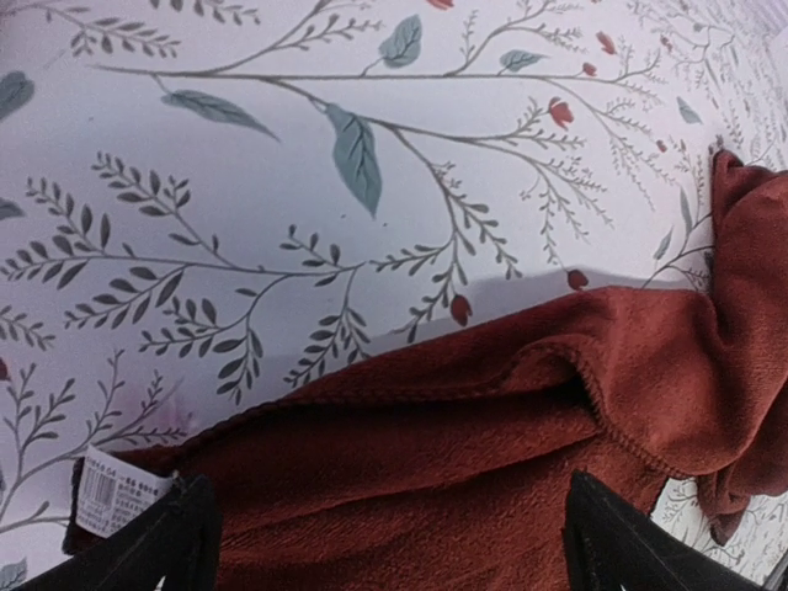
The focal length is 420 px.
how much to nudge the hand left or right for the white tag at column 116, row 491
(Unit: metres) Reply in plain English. Laterally, the white tag at column 116, row 491 lies away from the gripper tips by 0.072 metres to the left.
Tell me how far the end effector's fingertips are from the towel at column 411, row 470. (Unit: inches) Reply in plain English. Measured at the fingertips, my distance to the towel at column 411, row 470 is 0.8 inches.
